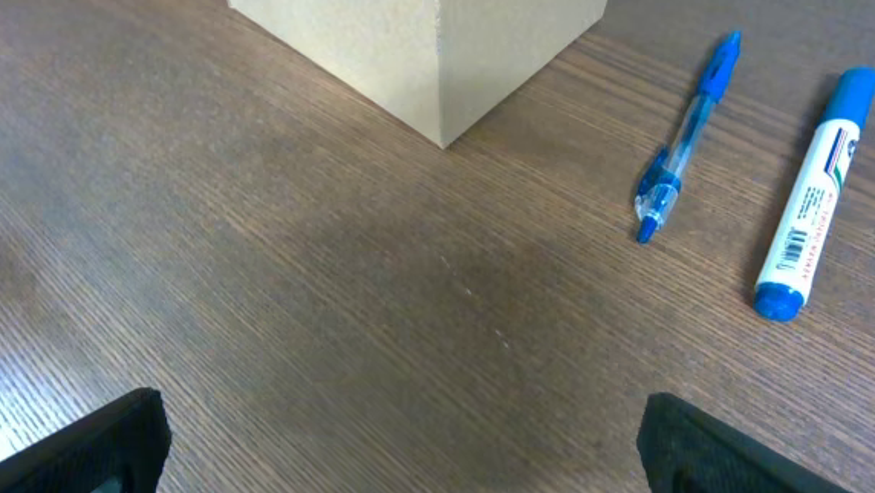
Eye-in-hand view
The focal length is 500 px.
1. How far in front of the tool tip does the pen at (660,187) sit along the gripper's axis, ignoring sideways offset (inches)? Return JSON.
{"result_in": 5.1}
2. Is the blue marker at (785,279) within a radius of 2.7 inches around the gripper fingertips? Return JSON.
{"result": false}
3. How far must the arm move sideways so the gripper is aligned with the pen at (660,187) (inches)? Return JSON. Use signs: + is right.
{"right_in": 4.3}
